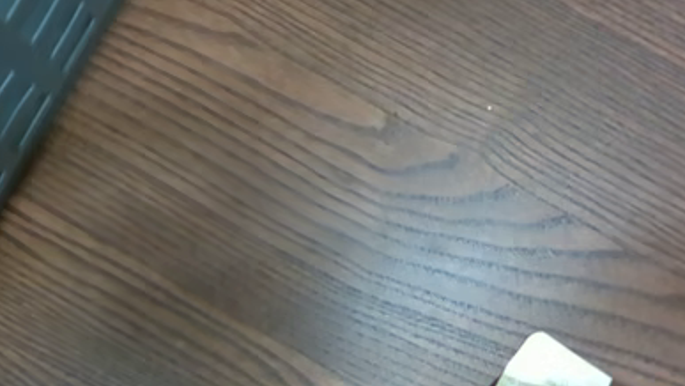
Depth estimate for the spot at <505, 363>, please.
Estimated at 11.3 in.
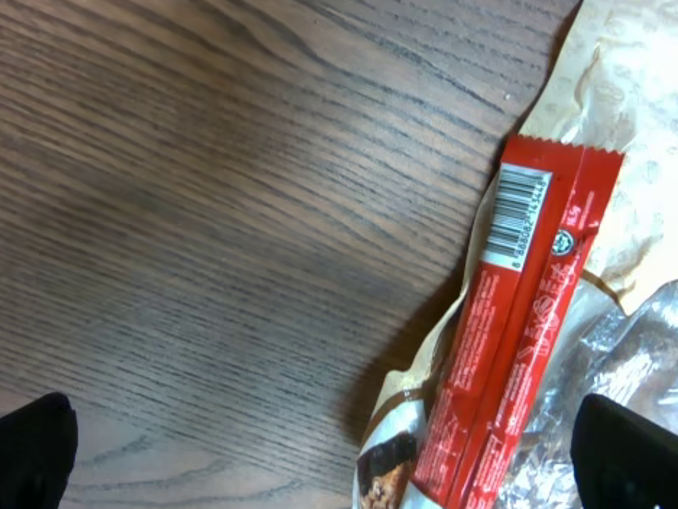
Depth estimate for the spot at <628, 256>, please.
Estimated at 5.9 in.
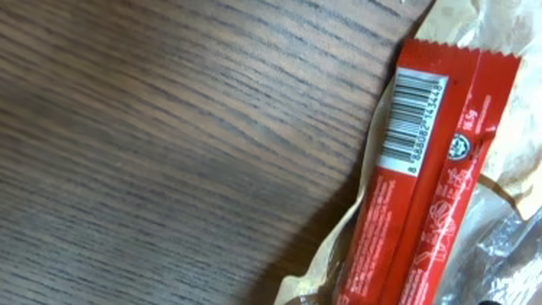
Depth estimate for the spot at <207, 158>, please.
Estimated at 6.4 in.
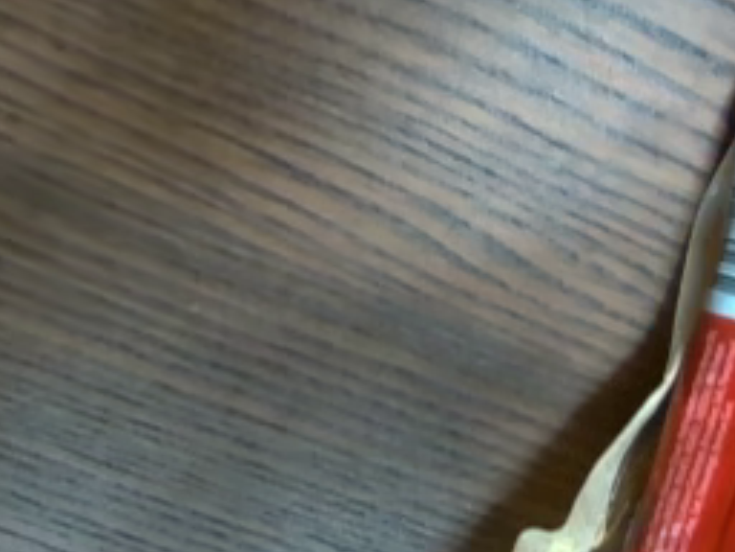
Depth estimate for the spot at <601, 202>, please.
Estimated at 6.4 in.
